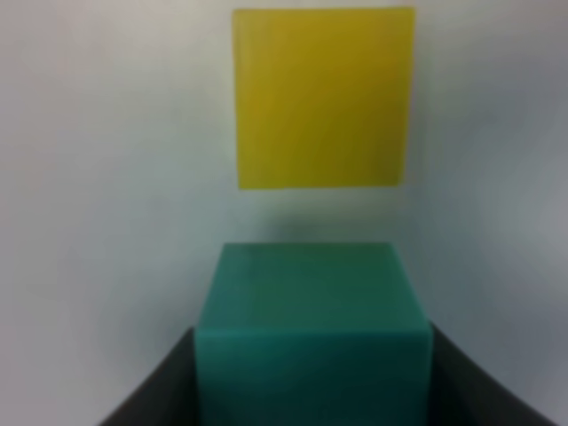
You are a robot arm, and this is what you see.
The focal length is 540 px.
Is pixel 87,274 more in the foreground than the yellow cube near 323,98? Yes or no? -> no
